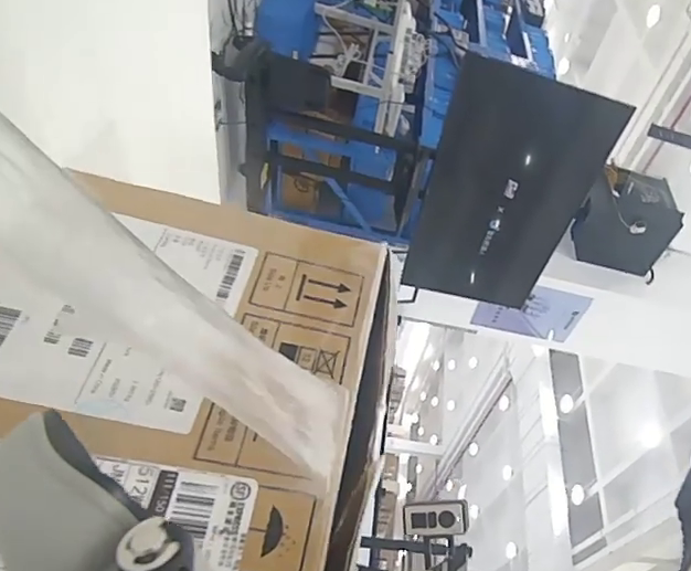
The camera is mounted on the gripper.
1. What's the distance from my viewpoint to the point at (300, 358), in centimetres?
23.6 centimetres
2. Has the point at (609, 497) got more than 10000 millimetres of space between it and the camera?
No
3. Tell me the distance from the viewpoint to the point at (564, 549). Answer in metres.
5.359 metres
